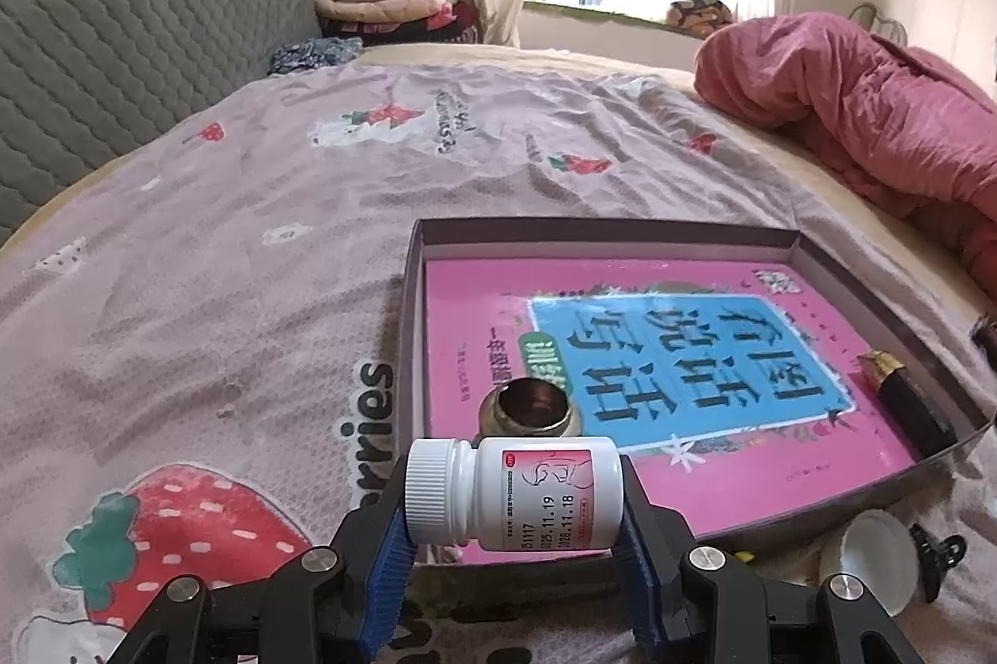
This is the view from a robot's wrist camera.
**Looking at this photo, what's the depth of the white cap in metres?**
I'd say 0.094 metres.

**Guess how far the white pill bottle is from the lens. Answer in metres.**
I'd estimate 0.095 metres.

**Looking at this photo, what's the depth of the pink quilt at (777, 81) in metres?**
Its depth is about 0.727 metres.

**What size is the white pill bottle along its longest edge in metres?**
About 0.045 metres.

